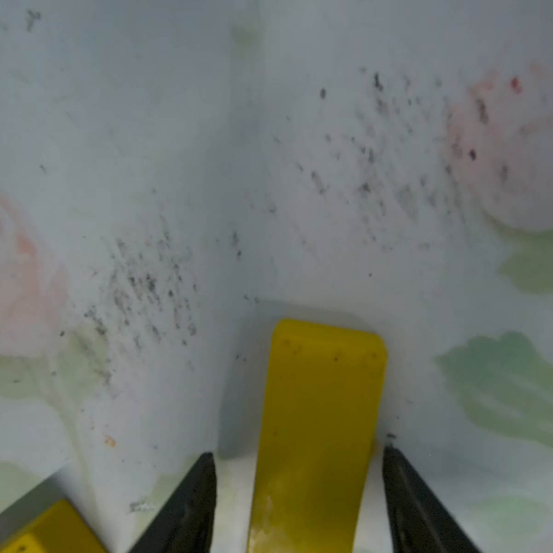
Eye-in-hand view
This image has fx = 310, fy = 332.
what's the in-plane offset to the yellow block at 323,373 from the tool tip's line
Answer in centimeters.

0.4cm right, 3.2cm up

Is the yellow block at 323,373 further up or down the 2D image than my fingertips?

up

